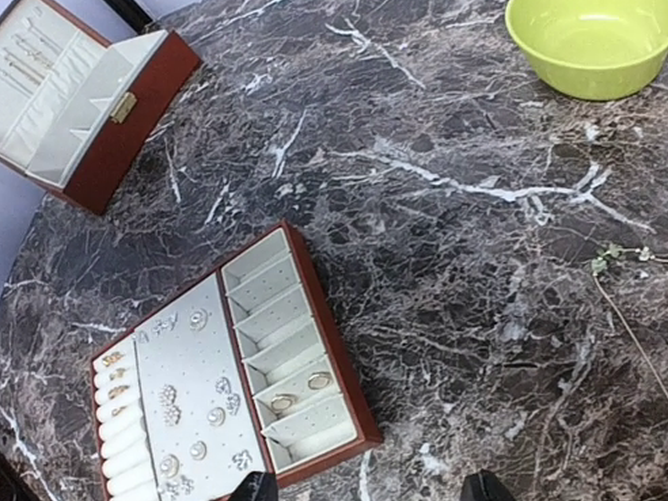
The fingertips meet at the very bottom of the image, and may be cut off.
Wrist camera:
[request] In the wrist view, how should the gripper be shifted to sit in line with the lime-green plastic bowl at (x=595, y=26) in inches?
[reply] Approximately 6.3 inches right and 4.6 inches up.
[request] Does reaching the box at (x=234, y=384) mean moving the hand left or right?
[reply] Left, as far as I can tell.
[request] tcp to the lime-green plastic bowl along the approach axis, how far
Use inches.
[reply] Close to 10.2 inches.
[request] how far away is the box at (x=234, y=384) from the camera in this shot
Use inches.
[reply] Estimated at 10.4 inches.
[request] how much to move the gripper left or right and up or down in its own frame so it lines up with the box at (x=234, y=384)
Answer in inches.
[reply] It's 3.2 inches left and 3.8 inches down in the gripper's frame.
